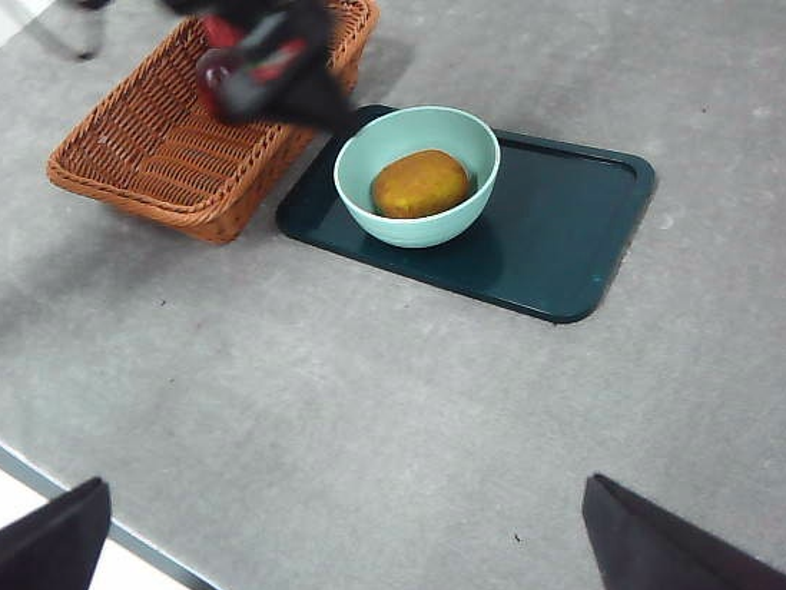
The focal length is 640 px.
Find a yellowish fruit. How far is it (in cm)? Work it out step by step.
Location: (421, 184)
Opposite edges: (374, 200), (464, 170)
Size in the image = sqrt((464 - 374)^2 + (200 - 170)^2) = 95 px
Actual size: about 6.8 cm
Depth = focal length * actual size / size in the image = 640 * 6.8 / 95 = 45.8 cm
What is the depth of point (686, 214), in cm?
46.7
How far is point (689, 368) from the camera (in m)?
0.402
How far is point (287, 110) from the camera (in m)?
0.363
